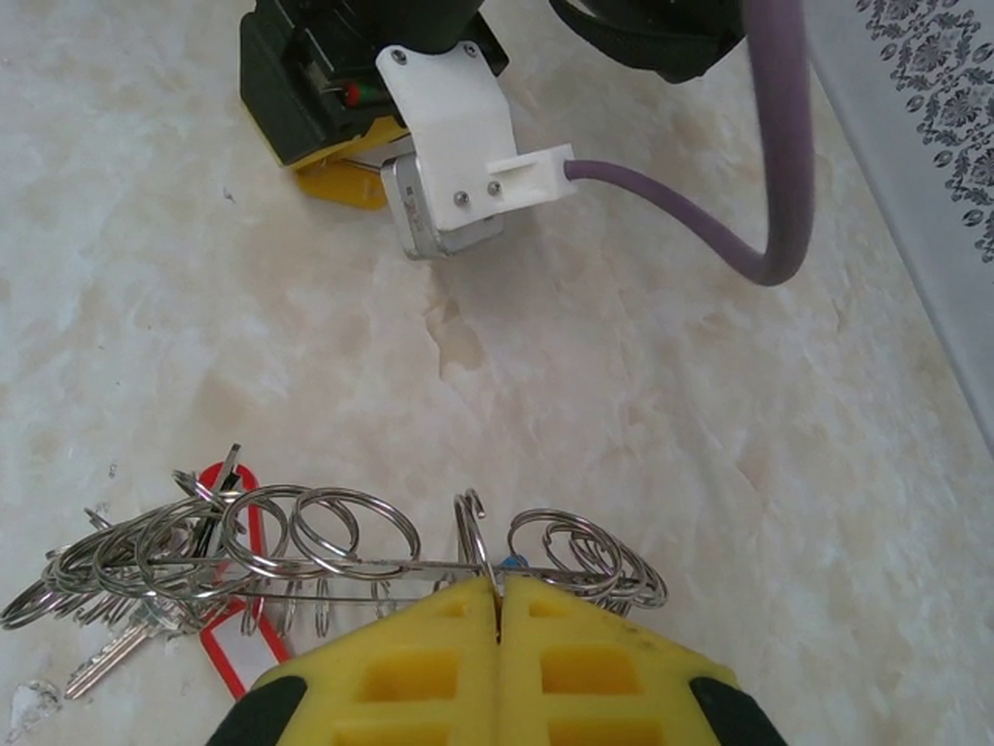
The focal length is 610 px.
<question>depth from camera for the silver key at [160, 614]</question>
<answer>218 mm</answer>
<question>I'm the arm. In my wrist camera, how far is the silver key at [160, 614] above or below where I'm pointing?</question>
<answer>98 mm down</answer>
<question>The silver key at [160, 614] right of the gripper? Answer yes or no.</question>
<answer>No</answer>
